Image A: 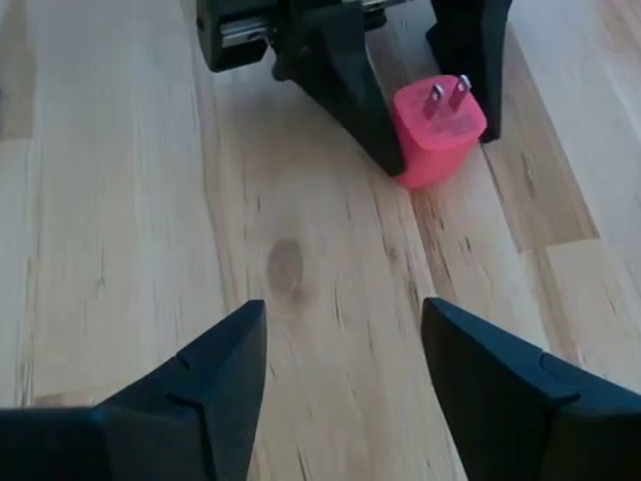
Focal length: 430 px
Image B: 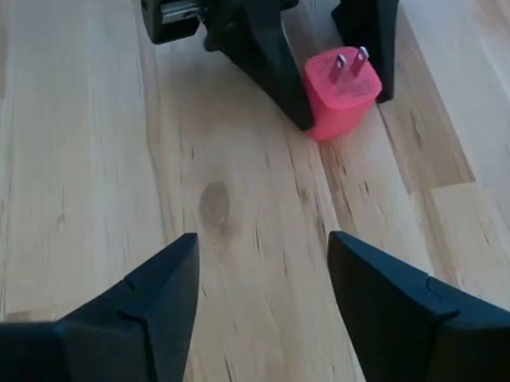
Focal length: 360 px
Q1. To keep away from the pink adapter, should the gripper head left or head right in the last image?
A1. Left.

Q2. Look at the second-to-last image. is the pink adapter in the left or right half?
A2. Right.

